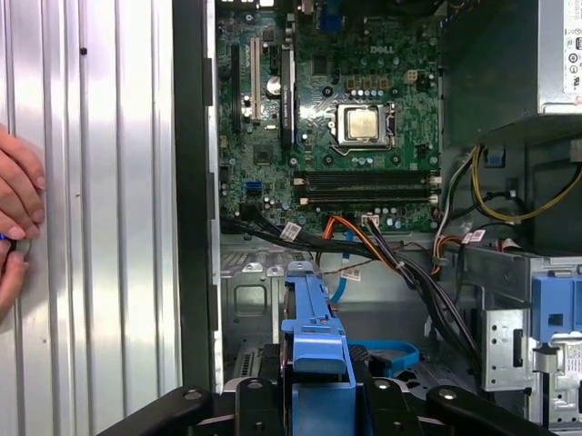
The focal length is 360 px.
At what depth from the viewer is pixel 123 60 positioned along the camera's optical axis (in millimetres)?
404

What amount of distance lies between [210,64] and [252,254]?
18.6cm

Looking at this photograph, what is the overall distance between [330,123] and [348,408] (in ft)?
1.074

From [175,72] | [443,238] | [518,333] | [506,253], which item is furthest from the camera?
[443,238]

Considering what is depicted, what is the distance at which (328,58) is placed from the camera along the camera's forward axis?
15.55 inches

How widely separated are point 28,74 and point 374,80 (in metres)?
0.386

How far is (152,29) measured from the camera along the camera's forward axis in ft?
1.327

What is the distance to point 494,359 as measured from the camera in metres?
0.263

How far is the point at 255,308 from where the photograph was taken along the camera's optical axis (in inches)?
16.25

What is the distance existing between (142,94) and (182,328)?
28.9 centimetres

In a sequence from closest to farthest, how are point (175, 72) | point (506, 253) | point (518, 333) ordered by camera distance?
point (175, 72), point (518, 333), point (506, 253)

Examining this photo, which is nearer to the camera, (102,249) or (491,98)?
(491,98)

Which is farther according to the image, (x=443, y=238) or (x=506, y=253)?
(x=443, y=238)

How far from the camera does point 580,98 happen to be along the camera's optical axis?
0.262 m

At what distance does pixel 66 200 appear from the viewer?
0.406m

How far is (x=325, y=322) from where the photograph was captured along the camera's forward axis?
0.153m

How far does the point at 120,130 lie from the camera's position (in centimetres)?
40.6

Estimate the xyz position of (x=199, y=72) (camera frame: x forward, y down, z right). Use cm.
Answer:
(23.5, -9.9, -5.9)

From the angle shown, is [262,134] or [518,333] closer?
[518,333]

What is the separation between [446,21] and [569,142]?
0.180 metres

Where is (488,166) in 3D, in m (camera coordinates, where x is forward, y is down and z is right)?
(0.417, -0.066, 0.232)

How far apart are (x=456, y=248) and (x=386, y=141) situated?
13.7 centimetres

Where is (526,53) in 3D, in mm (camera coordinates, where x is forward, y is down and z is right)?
(273, -131, 181)
